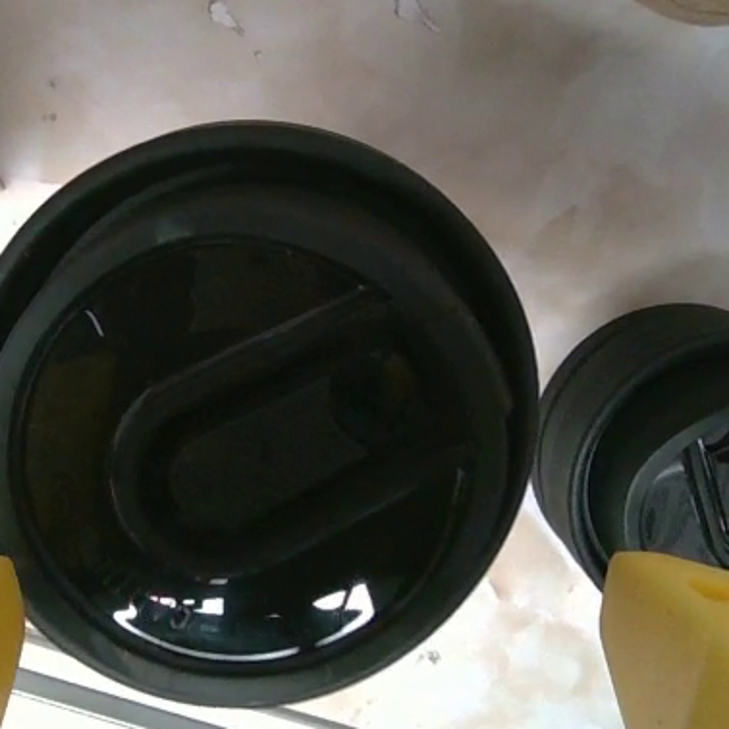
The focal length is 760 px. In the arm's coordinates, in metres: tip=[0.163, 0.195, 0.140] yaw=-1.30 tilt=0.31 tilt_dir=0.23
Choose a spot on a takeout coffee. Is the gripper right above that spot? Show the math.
Takeout coffee: pixel (245, 413)
Spot straight below the gripper: (312, 557)
Offset right in the image ≈ -0.008 m
Offset up in the image ≈ 0.020 m
Image right, in the arm's axes = (cos(yaw), sin(yaw)) = (cos(-1.30), sin(-1.30)) = (0.267, -0.964)
Image up, in the arm's axes = (-sin(yaw), cos(yaw)) = (0.964, 0.267)
Move = offset right × image right + offset up × image up = -0.008 × (0.267, -0.964) + 0.020 × (0.964, 0.267) = (0.017, 0.013) m
New position = tip + move = (0.163, 0.195) + (0.017, 0.013) = (0.180, 0.208) m
Length of the move = √(0.017² + 0.013²) = 0.021 m
Lined up (within 0.02 m)? 0.021 ≥ 0.02, so no
